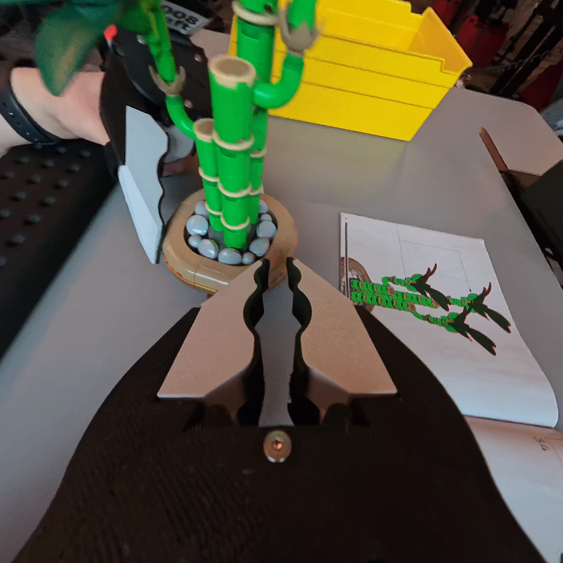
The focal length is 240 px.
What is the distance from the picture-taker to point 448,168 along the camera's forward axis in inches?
13.90

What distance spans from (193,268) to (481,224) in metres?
0.351

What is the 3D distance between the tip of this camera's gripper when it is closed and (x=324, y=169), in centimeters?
21.6

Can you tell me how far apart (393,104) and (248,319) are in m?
0.386

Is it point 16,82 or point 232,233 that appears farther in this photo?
point 16,82

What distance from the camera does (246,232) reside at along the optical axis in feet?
0.508

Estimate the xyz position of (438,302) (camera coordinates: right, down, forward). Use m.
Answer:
(0.155, 0.021, 0.233)

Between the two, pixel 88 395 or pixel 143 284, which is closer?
pixel 88 395

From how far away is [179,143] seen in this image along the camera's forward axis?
202 millimetres

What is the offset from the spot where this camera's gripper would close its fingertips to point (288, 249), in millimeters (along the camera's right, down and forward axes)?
(7, -11, 24)

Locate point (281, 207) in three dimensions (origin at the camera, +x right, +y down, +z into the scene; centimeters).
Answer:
(0.0, -6.1, 19.4)

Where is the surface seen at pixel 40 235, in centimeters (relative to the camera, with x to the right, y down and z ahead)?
(-19.2, -3.7, 18.8)

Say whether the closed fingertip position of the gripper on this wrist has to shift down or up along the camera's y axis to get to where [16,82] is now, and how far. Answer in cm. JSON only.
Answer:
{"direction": "up", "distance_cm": 15.0}

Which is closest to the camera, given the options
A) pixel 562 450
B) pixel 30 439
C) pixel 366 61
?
pixel 30 439

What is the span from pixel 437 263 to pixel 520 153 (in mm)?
346

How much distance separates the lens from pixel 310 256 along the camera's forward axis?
9.50 inches

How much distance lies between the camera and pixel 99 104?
0.149 m

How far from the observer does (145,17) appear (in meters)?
0.082

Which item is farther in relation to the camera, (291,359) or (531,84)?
(531,84)

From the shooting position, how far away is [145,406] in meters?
0.061

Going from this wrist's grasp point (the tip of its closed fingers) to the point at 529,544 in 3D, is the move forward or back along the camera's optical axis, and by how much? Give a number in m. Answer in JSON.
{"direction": "back", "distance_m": 0.112}

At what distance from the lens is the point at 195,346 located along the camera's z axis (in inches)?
3.08

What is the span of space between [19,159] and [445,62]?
51.3 cm

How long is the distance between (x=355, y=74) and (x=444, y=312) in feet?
1.004

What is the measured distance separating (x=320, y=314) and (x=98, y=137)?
238mm

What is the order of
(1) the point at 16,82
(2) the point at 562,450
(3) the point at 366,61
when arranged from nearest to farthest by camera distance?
(2) the point at 562,450 < (1) the point at 16,82 < (3) the point at 366,61

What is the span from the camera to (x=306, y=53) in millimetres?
284
